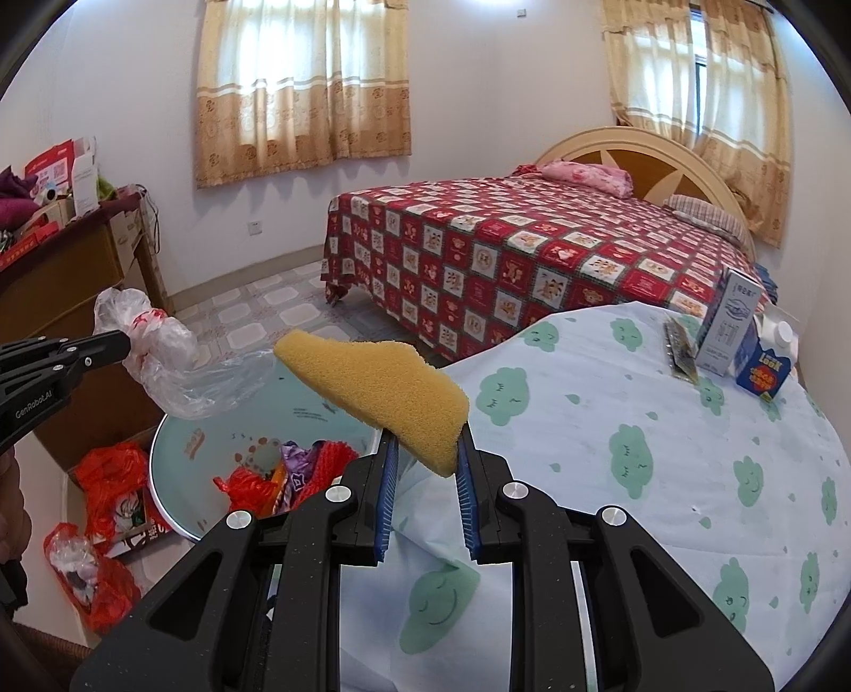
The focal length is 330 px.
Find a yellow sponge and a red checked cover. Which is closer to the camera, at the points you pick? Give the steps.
Yellow sponge: at (382, 382), depth ≈ 11.6 cm
Red checked cover: at (465, 260), depth ≈ 83.6 cm
Depths: 11.6 < 83.6
Closer to the camera: yellow sponge
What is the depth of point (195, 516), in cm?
22.8
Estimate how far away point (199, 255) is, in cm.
163.0
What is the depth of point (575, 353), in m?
0.313
